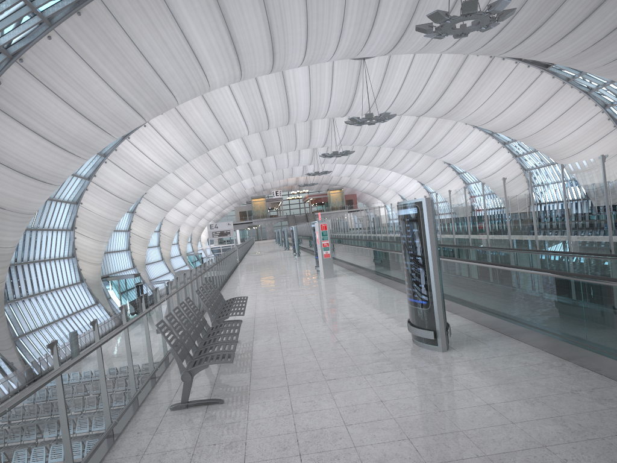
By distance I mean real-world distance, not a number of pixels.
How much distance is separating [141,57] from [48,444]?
24.7 m

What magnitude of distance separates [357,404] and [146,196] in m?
59.8

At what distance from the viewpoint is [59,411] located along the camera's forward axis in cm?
386

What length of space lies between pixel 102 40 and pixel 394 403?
77.7 ft

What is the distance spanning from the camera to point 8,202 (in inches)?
1084

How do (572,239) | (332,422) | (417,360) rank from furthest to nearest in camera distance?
(572,239) → (417,360) → (332,422)

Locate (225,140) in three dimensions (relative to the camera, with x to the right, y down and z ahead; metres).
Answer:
(-7.60, -8.26, 48.69)

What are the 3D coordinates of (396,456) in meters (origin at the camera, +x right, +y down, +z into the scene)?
(0.62, 1.59, 3.78)

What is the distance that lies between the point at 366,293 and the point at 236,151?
2060 inches

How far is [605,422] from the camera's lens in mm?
3961

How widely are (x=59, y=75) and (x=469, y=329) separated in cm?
2308

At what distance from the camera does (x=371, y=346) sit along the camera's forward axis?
719 cm

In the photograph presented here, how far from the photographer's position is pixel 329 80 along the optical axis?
142 ft

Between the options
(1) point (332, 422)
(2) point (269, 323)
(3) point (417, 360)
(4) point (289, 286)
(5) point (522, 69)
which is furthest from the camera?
(5) point (522, 69)

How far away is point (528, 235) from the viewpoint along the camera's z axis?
370 inches

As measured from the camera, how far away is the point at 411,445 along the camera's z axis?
3929 mm

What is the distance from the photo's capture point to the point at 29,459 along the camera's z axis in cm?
333

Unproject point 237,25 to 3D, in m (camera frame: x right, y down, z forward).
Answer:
(-3.47, -10.03, 25.96)

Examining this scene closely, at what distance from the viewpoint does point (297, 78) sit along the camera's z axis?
42285 mm

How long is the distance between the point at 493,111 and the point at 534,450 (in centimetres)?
4869

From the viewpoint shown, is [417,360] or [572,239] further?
[572,239]

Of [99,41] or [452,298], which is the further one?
[99,41]

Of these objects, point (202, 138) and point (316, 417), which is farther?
point (202, 138)
